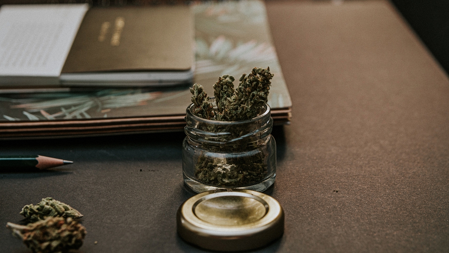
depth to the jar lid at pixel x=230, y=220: 11 in
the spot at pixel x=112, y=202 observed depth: 12 in
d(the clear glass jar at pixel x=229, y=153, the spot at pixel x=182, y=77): 4 in
